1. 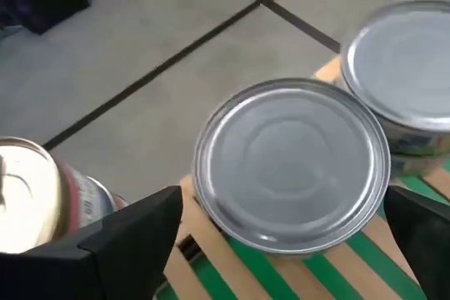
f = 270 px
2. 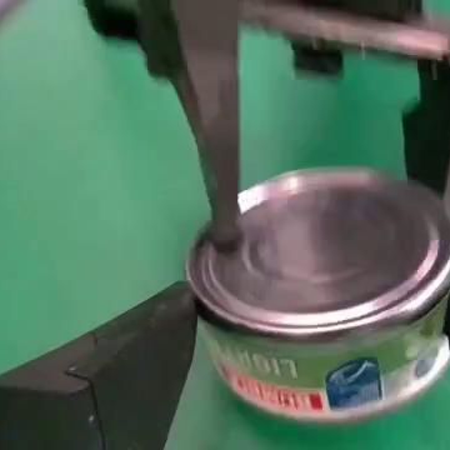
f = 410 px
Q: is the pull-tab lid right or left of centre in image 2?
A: right
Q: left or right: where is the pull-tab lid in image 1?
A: left
